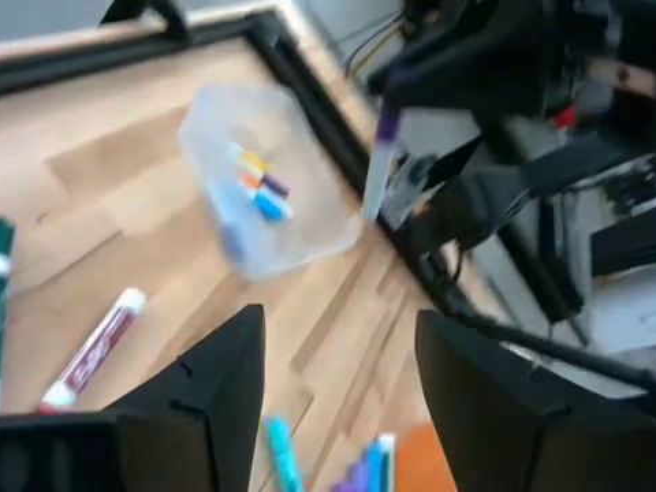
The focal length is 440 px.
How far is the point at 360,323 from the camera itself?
0.525 meters

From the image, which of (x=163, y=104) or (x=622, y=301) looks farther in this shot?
(x=622, y=301)

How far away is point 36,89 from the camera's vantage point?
0.335 metres

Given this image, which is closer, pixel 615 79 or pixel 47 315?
pixel 615 79

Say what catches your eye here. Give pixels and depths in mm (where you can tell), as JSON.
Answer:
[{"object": "purple-capped white marker", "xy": [383, 152]}, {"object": "black frame rail", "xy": [316, 96], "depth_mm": 627}]

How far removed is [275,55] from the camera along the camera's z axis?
0.575 m

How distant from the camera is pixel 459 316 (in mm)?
659

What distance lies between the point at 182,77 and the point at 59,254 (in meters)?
0.243

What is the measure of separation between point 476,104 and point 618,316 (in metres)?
4.486

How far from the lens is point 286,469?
361 millimetres

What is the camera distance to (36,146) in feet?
1.047

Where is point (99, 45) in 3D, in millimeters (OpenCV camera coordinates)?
(-203, -177, 380)

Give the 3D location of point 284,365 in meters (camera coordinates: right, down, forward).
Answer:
(-0.041, 0.113, 0.417)

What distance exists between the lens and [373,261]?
0.592 metres

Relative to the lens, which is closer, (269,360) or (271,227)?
(269,360)

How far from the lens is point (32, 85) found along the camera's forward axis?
331 mm

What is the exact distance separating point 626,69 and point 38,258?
0.347 m

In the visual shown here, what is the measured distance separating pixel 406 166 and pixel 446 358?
66.9 cm
